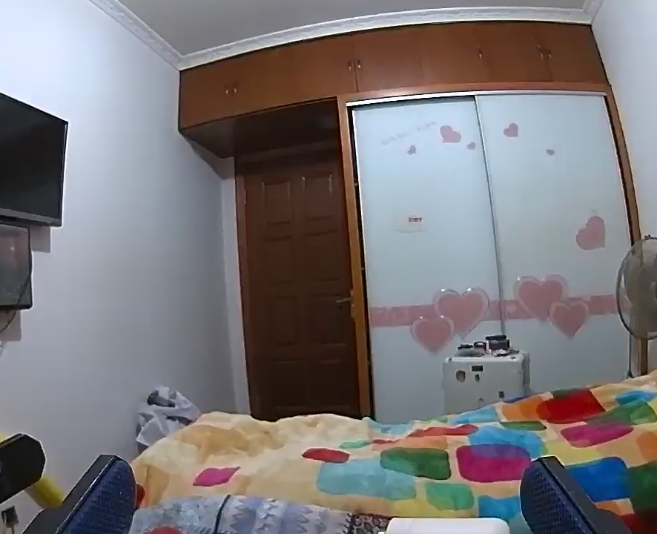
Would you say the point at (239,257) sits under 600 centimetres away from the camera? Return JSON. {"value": true}
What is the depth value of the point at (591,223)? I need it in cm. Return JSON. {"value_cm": 212.3}
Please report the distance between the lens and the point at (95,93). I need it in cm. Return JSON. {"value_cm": 186.7}
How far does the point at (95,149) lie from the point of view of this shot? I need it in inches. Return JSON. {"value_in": 73.9}
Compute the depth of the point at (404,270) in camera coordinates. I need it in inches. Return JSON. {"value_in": 92.5}
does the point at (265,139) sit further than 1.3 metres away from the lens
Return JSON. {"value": true}
